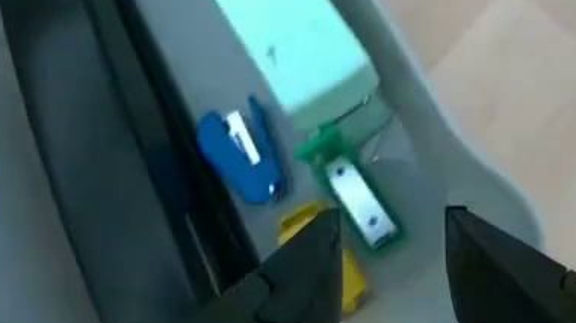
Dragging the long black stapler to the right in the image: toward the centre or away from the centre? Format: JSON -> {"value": "toward the centre"}
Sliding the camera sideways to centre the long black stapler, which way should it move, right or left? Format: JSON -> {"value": "left"}
